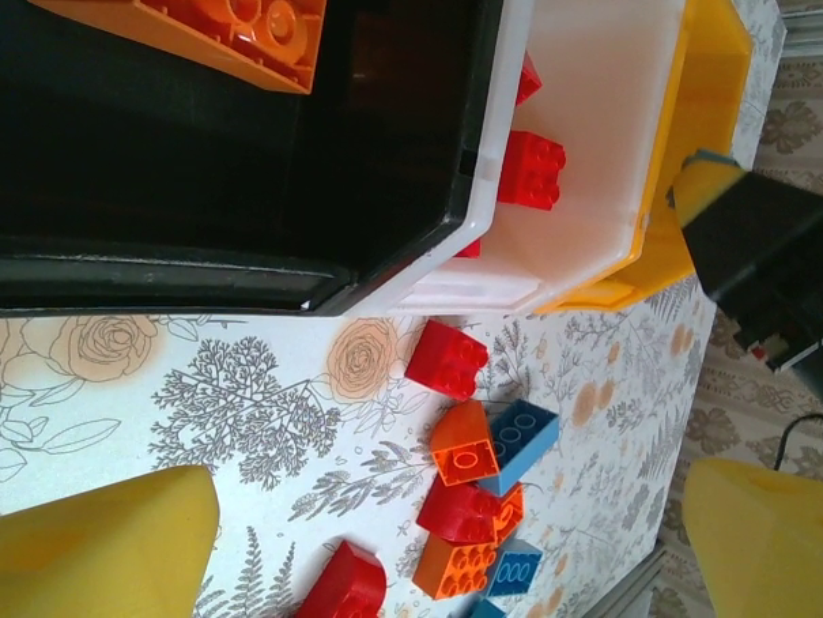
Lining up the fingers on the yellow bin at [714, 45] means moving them 15.3 cm to the right and 6.8 cm up.
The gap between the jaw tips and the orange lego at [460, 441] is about 19.2 cm.
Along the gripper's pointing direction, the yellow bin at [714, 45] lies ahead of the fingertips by 26.0 cm.
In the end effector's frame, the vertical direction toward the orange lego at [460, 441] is down.
